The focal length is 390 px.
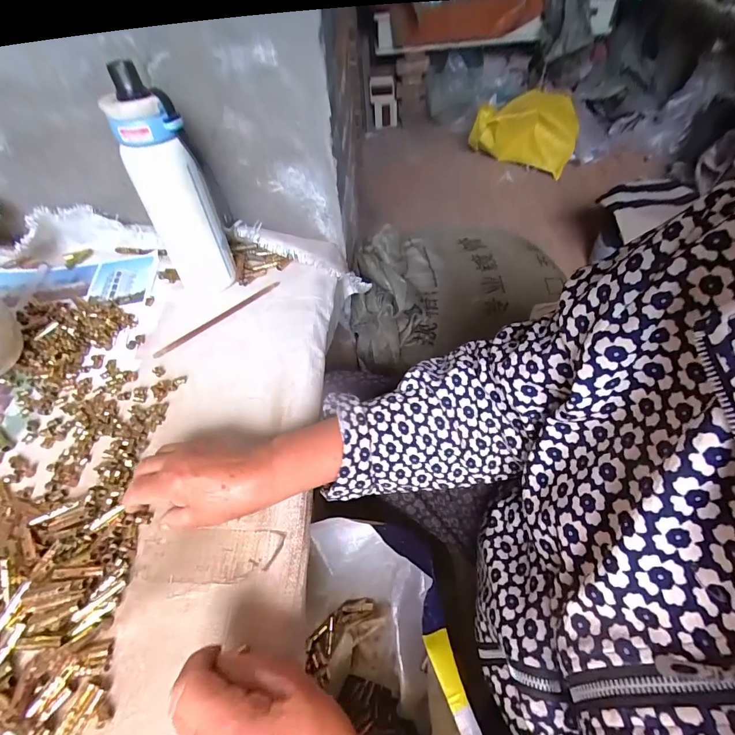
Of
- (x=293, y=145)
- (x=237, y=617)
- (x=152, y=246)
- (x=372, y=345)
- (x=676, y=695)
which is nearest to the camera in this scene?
(x=676, y=695)

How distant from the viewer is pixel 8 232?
0.583 m

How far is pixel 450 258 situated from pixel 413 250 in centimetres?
8.8

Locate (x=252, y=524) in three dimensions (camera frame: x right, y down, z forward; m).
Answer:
(-0.100, 0.137, 0.340)

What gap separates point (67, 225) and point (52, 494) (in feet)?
1.295

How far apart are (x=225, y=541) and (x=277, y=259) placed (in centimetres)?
38.1

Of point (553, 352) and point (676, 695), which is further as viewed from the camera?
point (553, 352)

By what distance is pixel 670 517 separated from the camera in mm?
192

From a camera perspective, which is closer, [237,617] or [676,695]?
[676,695]

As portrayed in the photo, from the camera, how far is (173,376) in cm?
45.8

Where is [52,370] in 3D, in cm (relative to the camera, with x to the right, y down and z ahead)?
(-37.4, 0.4, 46.3)

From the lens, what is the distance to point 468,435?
0.336 meters

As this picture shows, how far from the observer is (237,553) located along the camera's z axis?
1.085ft

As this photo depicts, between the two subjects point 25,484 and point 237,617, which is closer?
point 237,617

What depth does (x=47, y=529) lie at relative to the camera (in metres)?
0.355

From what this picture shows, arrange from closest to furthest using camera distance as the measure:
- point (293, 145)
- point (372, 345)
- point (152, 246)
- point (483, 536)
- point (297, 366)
point (483, 536), point (297, 366), point (293, 145), point (152, 246), point (372, 345)

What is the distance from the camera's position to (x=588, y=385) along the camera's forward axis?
23.8cm

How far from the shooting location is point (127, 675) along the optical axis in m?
0.293

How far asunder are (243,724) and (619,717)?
0.193m

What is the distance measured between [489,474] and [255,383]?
26.6 centimetres

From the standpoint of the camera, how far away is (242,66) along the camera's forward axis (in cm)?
41.3

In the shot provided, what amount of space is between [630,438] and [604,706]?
14.2 cm

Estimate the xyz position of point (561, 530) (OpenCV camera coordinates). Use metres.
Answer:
(0.128, 0.107, 0.256)
